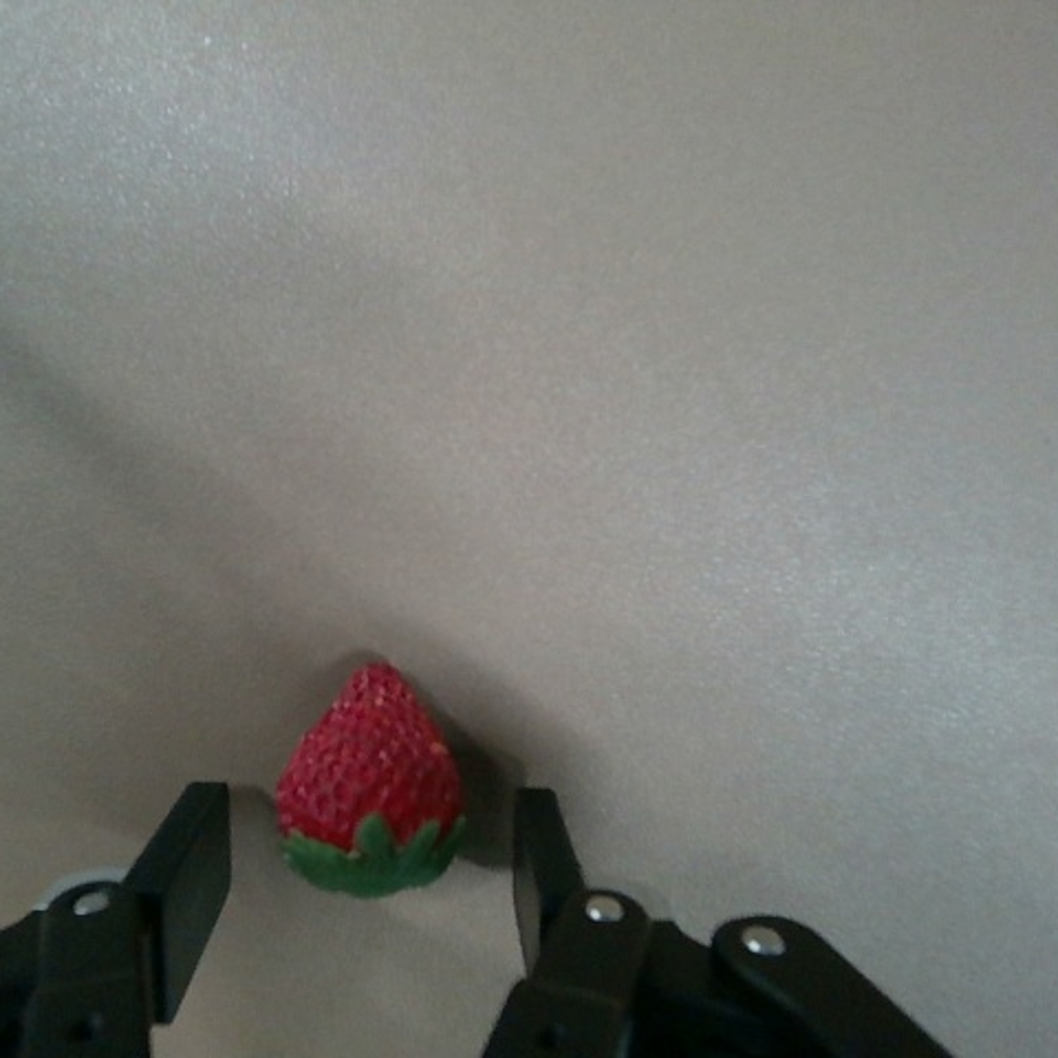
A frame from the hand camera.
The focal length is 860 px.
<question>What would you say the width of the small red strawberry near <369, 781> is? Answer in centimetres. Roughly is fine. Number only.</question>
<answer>3</answer>
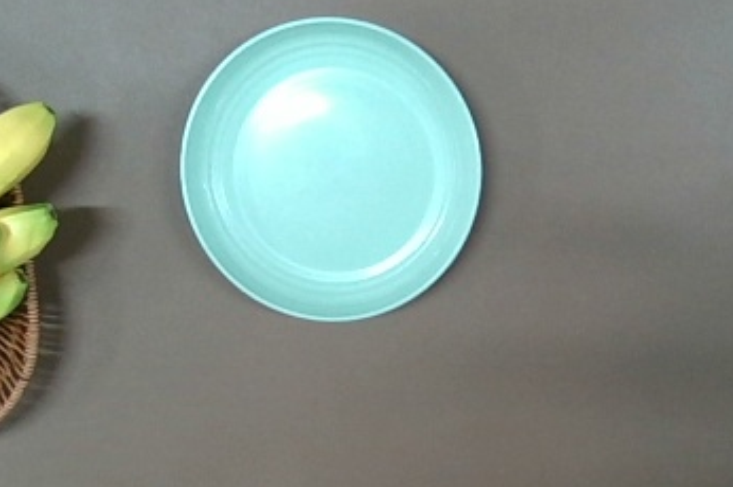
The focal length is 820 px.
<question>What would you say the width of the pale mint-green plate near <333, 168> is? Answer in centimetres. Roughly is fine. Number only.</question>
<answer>20</answer>
